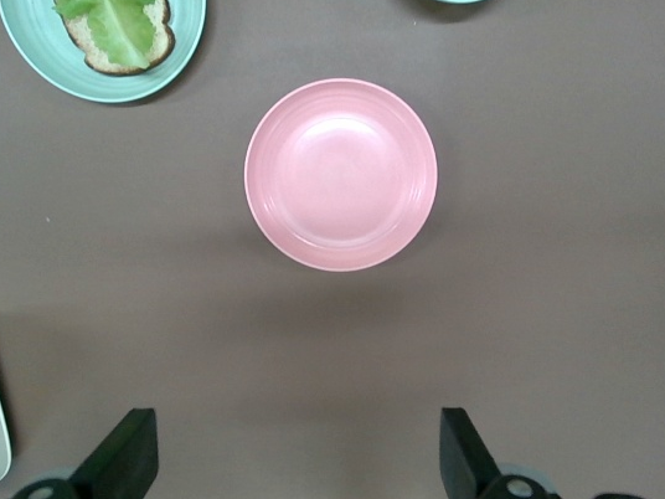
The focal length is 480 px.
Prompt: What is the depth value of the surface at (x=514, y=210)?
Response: 52.7cm.

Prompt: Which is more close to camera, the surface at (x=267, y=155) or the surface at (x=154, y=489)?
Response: The surface at (x=267, y=155).

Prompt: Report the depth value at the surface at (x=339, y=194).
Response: 51.8cm.

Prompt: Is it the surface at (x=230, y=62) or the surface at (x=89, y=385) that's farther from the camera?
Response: The surface at (x=89, y=385).

